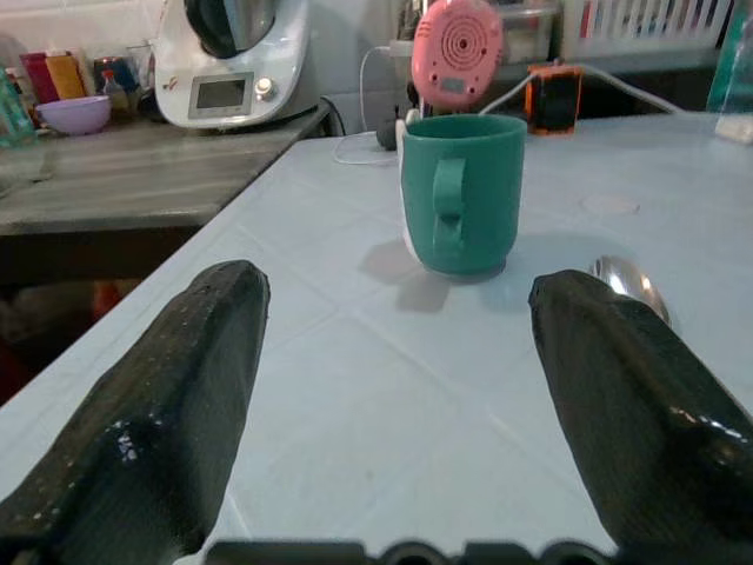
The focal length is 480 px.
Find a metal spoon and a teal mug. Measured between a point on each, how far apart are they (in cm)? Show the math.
Metal spoon: pixel (615, 271), depth: about 26.4 cm
Teal mug: pixel (461, 181), depth: about 25.1 cm
Offset in the image plane: about 10.0 cm
Depth offset = 26.4 - 25.1 = 1.3 cm
Distance = sqrt(offset in the image plane^2 + depth offset^2) = sqrt(10.0^2 + 1.3^2) = 10.1 cm
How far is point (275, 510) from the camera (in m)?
0.178
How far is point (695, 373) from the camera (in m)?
0.063
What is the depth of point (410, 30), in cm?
84.7
